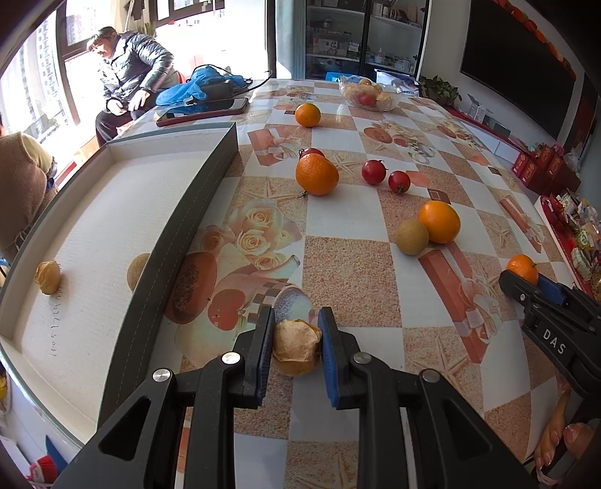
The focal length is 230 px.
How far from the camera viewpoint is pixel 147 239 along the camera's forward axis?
0.155 m

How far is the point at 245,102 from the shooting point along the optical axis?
32.5 cm

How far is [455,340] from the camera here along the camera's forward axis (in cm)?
11.7

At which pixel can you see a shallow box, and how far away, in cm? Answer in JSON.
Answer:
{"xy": [113, 211], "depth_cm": 17.5}

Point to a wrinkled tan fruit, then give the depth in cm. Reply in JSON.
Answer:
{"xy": [297, 348], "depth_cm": 9.4}

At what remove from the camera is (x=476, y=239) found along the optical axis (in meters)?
0.169

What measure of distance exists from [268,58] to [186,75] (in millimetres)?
586

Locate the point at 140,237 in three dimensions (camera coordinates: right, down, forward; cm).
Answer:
(-12.5, -1.5, 15.7)

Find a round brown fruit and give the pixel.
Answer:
(137, 271)

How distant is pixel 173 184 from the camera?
196 millimetres

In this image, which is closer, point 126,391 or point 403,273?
point 126,391

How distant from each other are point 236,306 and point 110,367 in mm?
80

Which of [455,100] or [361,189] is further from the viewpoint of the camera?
[455,100]

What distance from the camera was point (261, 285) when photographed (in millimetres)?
139

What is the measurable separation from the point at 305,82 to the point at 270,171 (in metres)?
0.437

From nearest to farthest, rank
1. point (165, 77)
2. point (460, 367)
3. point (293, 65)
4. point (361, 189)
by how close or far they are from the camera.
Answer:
point (460, 367), point (361, 189), point (165, 77), point (293, 65)

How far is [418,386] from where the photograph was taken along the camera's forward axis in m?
0.061

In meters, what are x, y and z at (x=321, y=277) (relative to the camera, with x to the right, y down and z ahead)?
(0.017, 0.013, 0.144)

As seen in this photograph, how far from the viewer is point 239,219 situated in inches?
6.68

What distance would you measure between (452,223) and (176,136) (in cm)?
29.0
